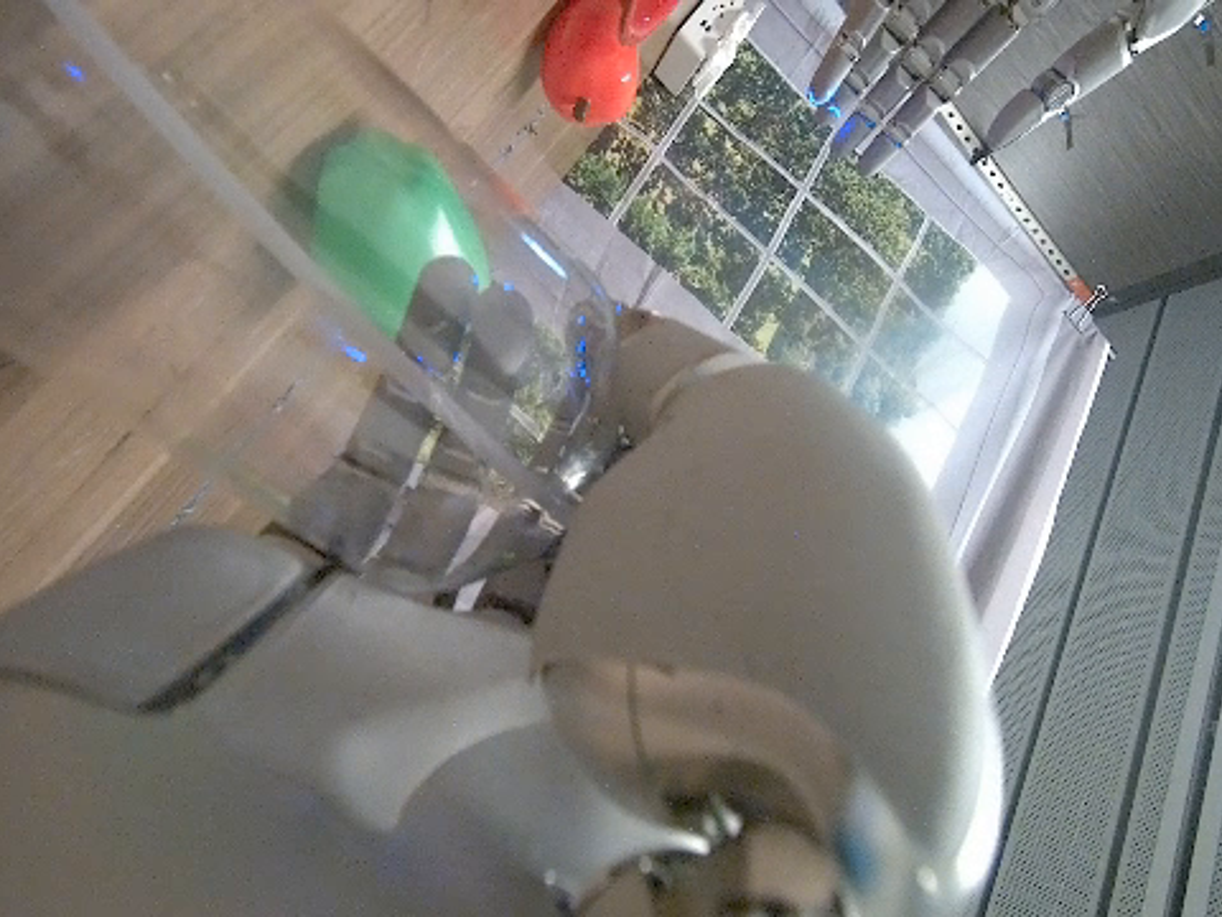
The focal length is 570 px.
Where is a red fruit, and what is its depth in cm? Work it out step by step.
Pixel: (589, 62)
Edges: (543, 62), (637, 62)
Size in the image = 637 - 543 = 94 px
Actual size ≈ 5.2 cm
Depth = focal length × actual size / size in the image = 570 × 5.2 / 94 = 31.5 cm
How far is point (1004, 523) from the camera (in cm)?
86.4
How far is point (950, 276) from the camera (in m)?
0.913
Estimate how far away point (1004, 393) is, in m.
0.911
